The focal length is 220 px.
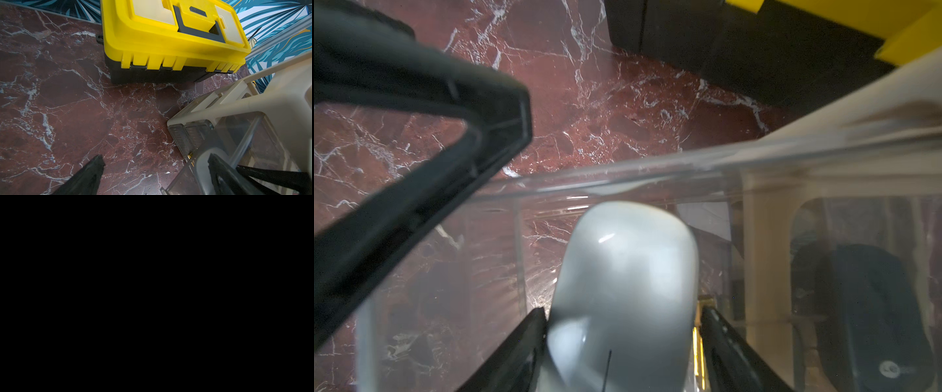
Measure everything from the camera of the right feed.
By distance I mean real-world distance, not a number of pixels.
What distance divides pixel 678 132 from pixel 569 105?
13.9 centimetres

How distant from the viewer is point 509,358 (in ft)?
0.22

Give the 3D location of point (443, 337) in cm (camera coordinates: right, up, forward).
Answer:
(-21.4, -16.2, 26.4)

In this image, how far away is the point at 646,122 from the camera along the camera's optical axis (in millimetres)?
271

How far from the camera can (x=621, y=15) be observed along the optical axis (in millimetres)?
218

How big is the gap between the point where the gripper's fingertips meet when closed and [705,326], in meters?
0.03

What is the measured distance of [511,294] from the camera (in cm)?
26.5

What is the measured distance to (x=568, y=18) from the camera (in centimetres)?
28.0

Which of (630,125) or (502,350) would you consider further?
(630,125)

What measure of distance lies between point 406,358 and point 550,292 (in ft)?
0.61

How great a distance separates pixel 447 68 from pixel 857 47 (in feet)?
0.75

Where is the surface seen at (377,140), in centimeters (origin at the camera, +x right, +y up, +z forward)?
(-30.9, 6.3, 27.8)

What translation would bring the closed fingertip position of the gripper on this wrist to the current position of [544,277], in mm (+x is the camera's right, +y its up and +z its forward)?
(-95, -43, 170)

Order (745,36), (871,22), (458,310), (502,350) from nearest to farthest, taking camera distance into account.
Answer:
(502,350) < (871,22) < (745,36) < (458,310)

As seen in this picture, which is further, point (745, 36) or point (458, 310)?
point (458, 310)

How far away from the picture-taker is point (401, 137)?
277 millimetres

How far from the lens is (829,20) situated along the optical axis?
138 millimetres

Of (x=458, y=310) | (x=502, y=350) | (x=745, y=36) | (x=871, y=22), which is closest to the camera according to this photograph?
(x=502, y=350)

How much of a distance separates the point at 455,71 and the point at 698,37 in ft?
0.73

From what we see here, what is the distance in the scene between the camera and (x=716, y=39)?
7.74 inches

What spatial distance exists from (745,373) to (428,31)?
1.428 feet

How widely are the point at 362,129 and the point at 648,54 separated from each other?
1.218 feet

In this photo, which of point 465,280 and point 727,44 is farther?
point 465,280

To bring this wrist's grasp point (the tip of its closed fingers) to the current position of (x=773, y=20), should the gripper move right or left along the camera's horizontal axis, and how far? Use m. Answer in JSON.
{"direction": "right", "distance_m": 0.103}

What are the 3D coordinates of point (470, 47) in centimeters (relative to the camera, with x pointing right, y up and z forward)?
(-19.5, 17.3, 28.1)

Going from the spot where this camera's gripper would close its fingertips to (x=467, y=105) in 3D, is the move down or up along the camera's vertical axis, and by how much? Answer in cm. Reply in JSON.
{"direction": "up", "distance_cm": 6.7}

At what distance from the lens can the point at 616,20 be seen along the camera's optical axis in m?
0.23
